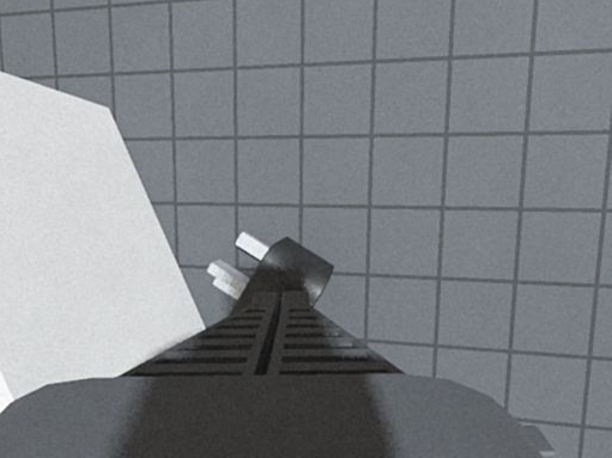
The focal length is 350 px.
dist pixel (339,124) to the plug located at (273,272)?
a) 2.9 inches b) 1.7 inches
a)
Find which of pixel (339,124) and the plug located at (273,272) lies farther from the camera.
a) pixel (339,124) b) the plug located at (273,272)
a)
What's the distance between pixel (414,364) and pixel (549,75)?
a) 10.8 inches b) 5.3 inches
b)
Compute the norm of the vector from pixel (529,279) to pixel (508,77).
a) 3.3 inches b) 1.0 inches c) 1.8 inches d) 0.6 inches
a)
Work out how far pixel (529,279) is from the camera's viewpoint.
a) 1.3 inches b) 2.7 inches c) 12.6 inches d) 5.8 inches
d)
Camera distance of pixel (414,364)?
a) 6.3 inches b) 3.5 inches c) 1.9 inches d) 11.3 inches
a)
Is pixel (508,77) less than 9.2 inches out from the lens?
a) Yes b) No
a)
